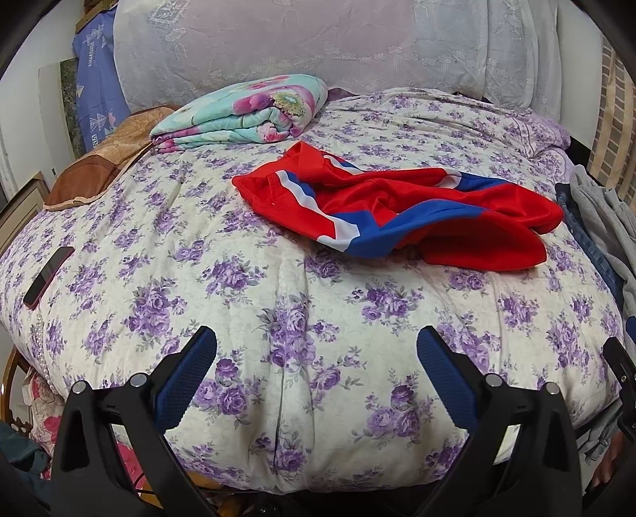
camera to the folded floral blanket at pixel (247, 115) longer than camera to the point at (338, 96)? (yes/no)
no
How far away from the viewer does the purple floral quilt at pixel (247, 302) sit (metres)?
0.20 metres, roughly.
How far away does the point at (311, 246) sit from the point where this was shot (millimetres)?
264 millimetres from the camera.
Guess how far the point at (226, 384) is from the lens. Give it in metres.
I'd say 0.16 metres.
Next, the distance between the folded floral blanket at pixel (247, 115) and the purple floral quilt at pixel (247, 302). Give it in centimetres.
The distance is about 48 centimetres.
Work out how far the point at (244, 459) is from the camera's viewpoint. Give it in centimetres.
About 13 centimetres.
